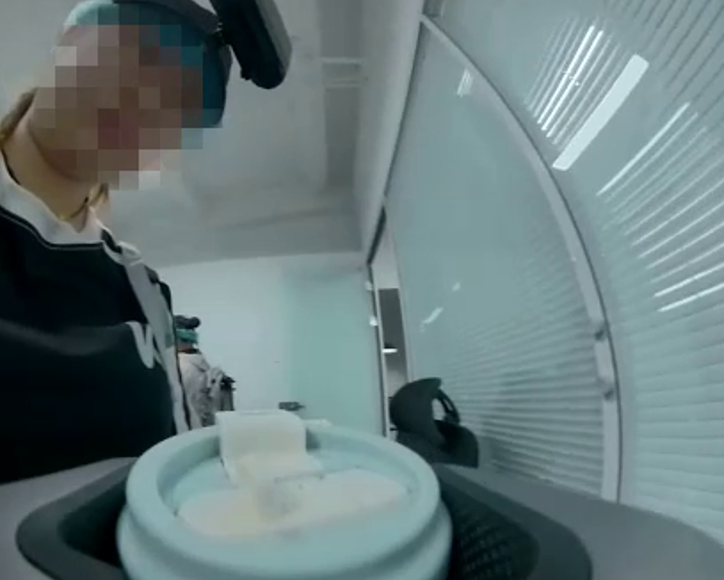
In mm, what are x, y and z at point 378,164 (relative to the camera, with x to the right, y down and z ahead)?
(128, -842, 1822)

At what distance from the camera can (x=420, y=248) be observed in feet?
4.26

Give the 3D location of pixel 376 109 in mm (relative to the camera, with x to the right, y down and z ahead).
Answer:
(135, -1158, 1661)

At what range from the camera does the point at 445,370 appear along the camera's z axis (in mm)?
1063

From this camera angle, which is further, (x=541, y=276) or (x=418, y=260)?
(x=418, y=260)

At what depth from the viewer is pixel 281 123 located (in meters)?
2.20

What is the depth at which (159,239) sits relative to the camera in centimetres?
248.9

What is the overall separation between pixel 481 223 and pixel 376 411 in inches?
71.81

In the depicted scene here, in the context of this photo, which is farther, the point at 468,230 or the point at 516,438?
the point at 468,230

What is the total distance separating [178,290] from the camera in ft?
7.58

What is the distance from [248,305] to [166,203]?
162.1 centimetres

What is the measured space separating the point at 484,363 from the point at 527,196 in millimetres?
473

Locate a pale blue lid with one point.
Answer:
[287,536]

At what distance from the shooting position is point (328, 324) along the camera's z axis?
7.763 ft

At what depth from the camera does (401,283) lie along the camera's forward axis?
1611 millimetres

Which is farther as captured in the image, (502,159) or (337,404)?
(337,404)

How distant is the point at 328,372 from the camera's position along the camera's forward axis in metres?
2.21

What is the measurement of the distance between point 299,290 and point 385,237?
0.89 m
